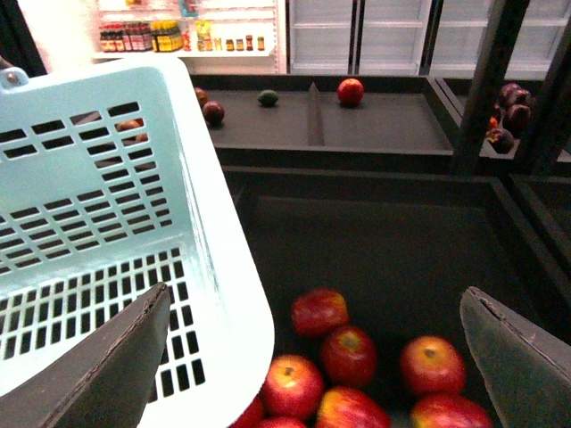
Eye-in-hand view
**Work out how far left or right the apple @ (x=348, y=356) is from the claw.**
right 0.073 metres

**how far forward must the claw go to be level with the apple @ (x=348, y=356)**
around 0.237 metres

**left or right for the basket @ (x=111, y=213)**
left

**Let me know the depth of the basket @ (x=111, y=213).**
around 0.366 metres

